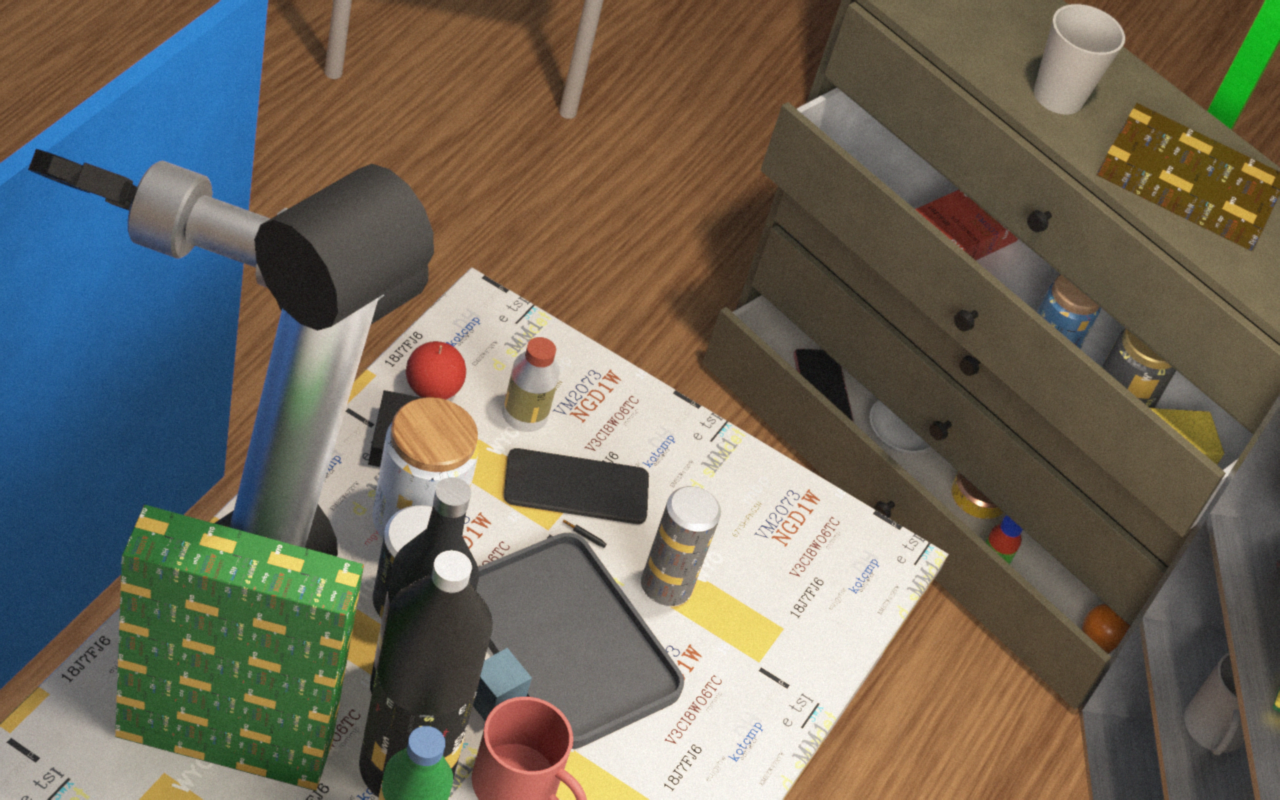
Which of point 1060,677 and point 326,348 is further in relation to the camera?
point 1060,677

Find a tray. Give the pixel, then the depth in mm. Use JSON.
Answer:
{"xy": [577, 637], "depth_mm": 2138}

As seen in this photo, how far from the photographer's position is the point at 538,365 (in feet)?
7.32

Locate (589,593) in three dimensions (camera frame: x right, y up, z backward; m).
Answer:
(-0.050, -0.190, -2.174)

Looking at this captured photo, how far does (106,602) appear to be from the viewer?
9.242ft

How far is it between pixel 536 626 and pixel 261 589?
1.391 feet

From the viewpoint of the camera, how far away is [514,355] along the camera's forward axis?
236.0 cm

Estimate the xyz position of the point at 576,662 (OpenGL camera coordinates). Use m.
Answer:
(-0.061, -0.251, -2.119)

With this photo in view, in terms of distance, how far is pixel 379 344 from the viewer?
3.19m

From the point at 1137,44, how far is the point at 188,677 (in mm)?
2632

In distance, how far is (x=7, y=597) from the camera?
2.58m

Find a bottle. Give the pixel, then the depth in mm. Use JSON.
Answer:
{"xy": [427, 665], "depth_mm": 1814}

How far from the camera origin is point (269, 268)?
5.406ft

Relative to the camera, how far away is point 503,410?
2.30 m

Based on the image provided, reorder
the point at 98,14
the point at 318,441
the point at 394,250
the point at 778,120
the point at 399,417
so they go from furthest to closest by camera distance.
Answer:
the point at 98,14
the point at 778,120
the point at 399,417
the point at 318,441
the point at 394,250

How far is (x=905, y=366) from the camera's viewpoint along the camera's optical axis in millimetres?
3032

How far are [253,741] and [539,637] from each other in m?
0.32

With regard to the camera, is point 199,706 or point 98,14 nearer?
point 199,706

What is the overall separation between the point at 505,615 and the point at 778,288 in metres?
1.13
